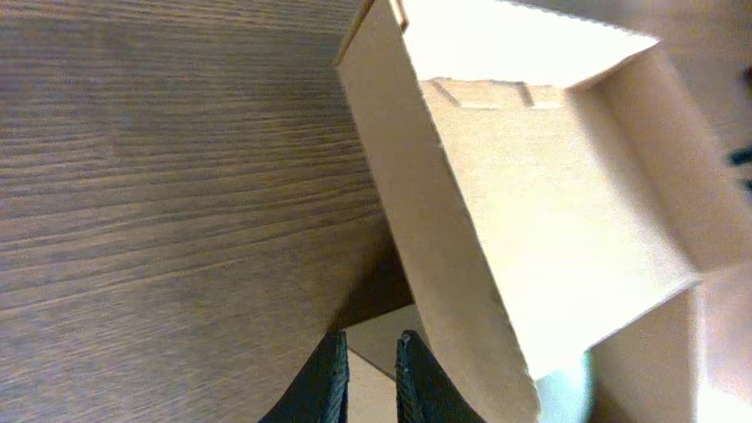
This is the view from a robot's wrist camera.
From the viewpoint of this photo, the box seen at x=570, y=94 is 0.223 m away.
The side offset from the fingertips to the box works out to 0.114 m right.
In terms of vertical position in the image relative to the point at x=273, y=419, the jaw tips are further up.
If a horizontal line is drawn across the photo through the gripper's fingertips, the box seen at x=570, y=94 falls above it.
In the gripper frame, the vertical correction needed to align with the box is 0.036 m up.
